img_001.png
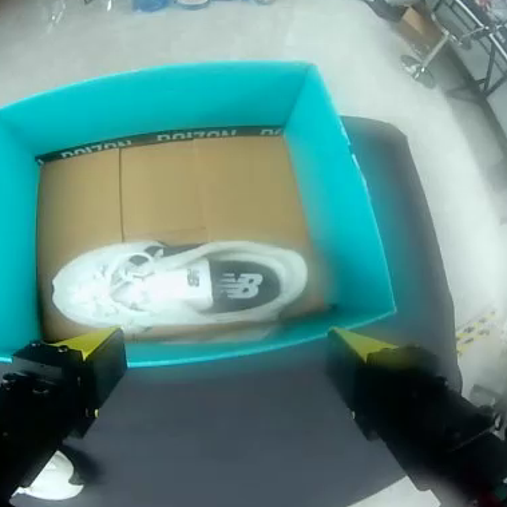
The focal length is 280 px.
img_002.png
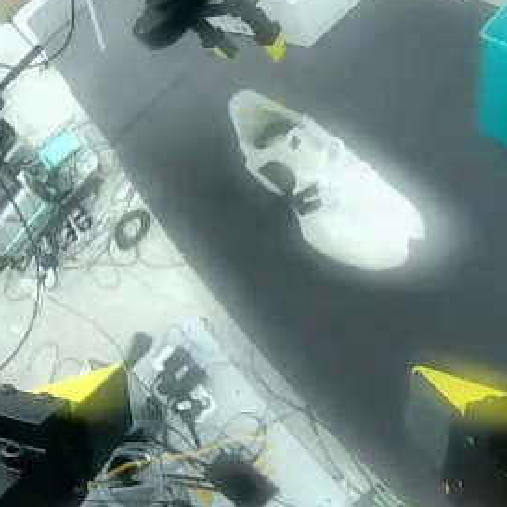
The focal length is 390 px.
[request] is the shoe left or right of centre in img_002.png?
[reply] right
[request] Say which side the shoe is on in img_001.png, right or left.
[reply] left
